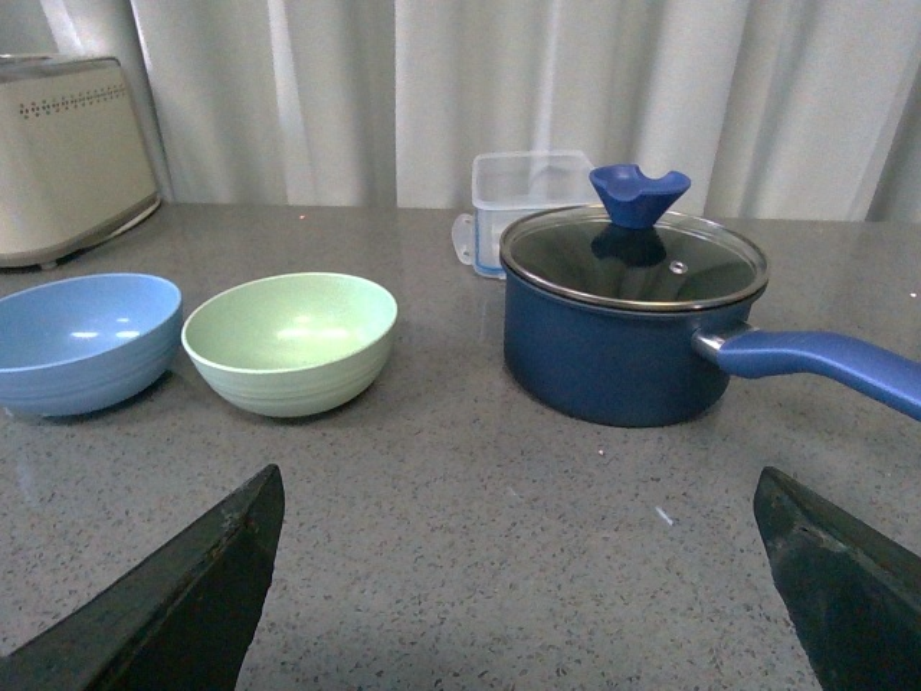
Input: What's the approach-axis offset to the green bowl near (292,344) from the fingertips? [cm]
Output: roughly 29 centimetres
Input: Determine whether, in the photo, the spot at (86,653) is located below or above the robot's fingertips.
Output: below
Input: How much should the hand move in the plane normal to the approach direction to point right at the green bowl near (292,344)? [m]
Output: 0.13 metres to the left; 0.13 metres down
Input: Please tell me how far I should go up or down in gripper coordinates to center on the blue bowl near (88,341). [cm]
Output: 13 centimetres down
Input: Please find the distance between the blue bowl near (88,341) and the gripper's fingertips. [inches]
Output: roughly 17 inches
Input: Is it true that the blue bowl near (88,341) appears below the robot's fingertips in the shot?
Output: no
